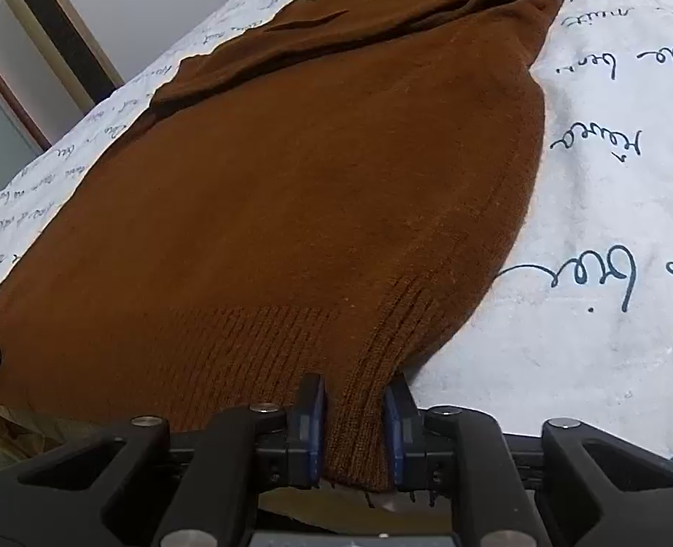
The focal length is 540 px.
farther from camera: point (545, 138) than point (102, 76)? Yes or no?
No
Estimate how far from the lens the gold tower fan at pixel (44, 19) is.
106.2 centimeters
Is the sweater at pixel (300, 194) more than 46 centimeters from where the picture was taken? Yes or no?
No
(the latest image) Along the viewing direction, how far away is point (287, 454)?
9.2 centimeters
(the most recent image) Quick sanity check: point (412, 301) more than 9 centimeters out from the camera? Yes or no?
Yes
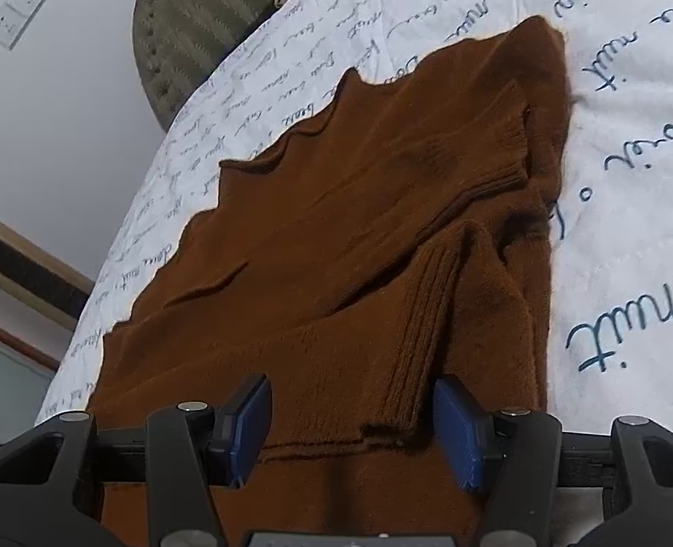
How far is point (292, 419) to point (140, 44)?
123.3 centimeters
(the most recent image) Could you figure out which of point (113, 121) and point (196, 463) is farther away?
Point (113, 121)
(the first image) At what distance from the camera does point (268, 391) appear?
15.5 centimeters
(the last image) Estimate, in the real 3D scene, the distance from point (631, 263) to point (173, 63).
126.6 centimeters
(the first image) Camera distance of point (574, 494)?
6.9 centimeters
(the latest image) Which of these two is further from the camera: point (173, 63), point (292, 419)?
Point (173, 63)
